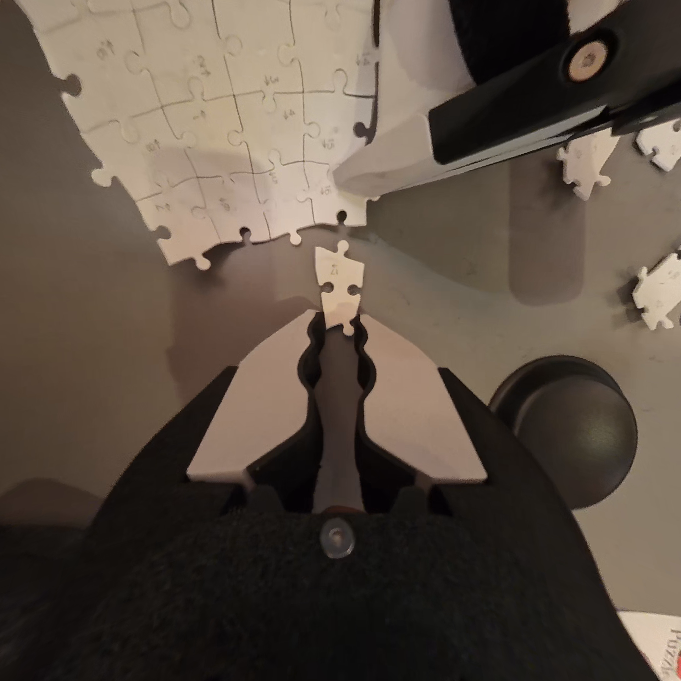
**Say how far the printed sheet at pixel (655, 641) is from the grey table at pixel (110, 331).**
37 centimeters

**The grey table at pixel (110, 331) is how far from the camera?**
14 centimeters

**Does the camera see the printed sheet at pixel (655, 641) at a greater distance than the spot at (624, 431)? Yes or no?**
yes

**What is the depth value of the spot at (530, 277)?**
16 centimeters

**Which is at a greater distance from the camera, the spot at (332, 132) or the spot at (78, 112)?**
the spot at (332, 132)

